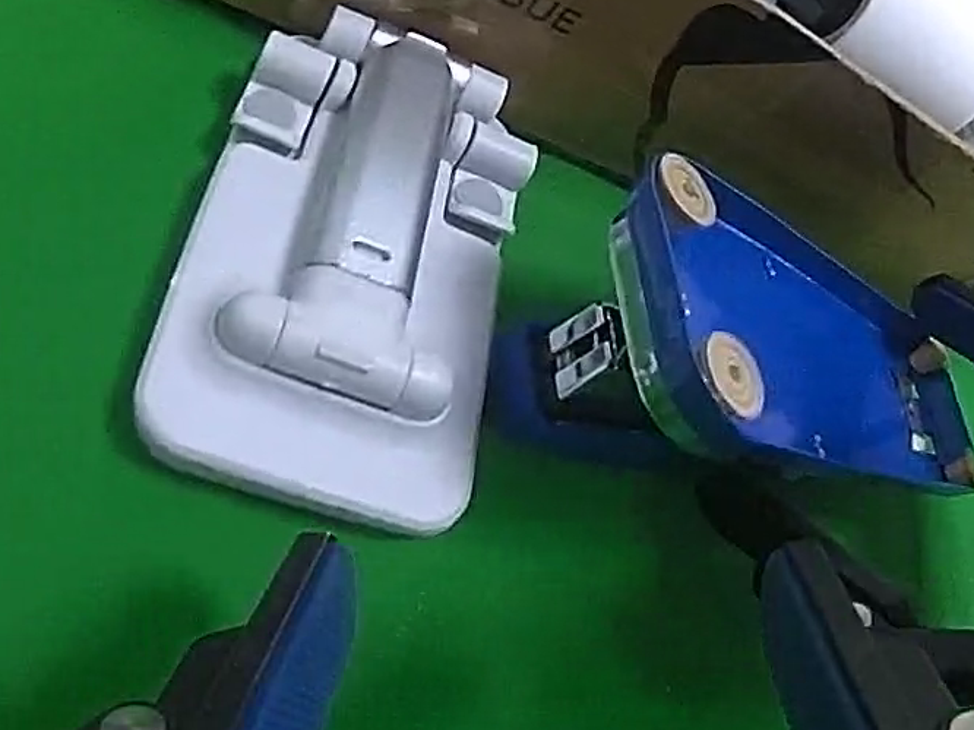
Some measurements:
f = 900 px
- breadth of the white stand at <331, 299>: 6 centimetres
